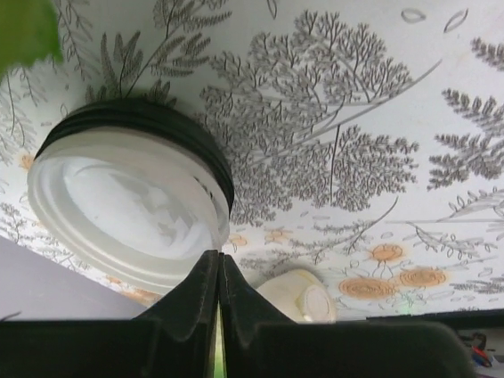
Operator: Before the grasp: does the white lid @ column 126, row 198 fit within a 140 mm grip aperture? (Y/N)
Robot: Y.
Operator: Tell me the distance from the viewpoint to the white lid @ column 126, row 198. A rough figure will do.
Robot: Approx. 158 mm.
